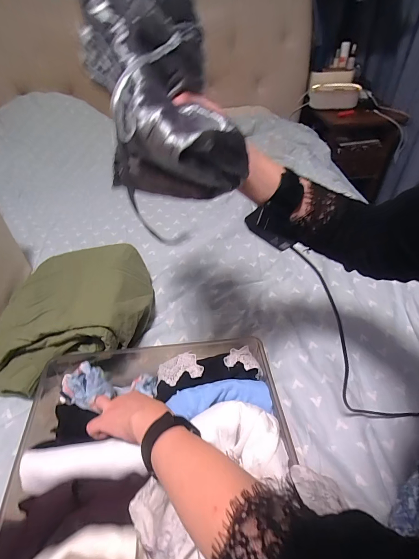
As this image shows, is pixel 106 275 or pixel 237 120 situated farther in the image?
pixel 237 120

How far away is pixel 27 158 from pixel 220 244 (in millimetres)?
1008

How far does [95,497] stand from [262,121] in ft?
4.768

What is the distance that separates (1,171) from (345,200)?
1423mm

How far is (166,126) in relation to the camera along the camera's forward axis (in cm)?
23.3

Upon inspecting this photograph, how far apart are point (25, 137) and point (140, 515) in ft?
4.923

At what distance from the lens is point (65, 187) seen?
118.1 centimetres

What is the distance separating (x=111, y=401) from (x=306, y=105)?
1694 millimetres

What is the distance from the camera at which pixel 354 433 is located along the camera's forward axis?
1.680 ft

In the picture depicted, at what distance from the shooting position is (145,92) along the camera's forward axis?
24.7 centimetres

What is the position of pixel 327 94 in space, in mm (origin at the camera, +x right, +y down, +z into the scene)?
(606, -952, 1541)

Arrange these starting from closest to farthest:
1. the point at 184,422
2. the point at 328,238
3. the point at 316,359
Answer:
1. the point at 184,422
2. the point at 328,238
3. the point at 316,359

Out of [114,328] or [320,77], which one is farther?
[320,77]

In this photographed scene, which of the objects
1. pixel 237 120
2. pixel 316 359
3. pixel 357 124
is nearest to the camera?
pixel 316 359

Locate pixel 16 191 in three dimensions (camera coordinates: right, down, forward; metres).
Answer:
(-0.774, -0.353, 1.187)

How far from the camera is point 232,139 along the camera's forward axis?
0.278m

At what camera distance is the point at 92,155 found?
1265mm

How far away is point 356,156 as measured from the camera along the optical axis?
1567 millimetres

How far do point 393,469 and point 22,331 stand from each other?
690 millimetres

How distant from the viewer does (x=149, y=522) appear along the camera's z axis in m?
0.331

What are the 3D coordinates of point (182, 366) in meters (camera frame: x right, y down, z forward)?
(-0.045, 0.142, 0.495)

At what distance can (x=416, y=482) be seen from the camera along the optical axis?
44.6cm
